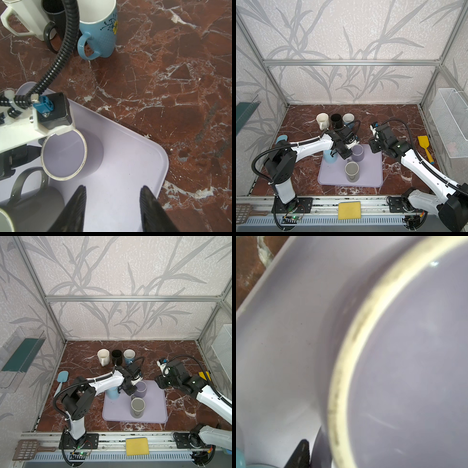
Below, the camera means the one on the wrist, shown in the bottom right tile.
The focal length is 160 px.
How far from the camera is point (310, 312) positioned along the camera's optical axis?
11.1 centimetres

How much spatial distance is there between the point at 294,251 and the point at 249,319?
5.0 centimetres

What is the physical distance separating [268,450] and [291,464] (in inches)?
3.11

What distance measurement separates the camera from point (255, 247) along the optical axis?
0.102 metres

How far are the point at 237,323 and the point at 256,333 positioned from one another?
1.4 centimetres

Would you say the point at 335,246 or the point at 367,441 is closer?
the point at 367,441

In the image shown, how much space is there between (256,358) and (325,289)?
0.223 feet

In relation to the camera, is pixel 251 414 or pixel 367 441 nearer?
pixel 367 441

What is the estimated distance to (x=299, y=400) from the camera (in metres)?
0.122

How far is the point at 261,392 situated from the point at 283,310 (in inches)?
2.41

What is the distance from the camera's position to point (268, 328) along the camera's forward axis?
109 mm

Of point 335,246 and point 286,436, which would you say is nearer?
point 335,246

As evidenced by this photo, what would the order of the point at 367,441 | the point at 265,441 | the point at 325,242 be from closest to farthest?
the point at 367,441, the point at 325,242, the point at 265,441

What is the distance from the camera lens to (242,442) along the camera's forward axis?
12.3 centimetres

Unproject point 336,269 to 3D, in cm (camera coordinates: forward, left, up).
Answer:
(10.8, 1.1, 5.1)

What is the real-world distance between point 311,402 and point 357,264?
0.325ft

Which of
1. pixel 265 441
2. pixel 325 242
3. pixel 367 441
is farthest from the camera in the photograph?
pixel 265 441

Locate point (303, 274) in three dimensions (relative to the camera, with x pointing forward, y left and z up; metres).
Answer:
(0.106, 0.033, 0.048)

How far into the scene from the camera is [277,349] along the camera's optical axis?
113mm

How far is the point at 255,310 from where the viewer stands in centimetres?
10.1

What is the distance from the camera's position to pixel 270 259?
0.104 metres

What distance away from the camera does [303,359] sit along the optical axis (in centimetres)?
11.7

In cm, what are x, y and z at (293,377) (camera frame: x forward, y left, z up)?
(11.8, 4.5, -1.9)
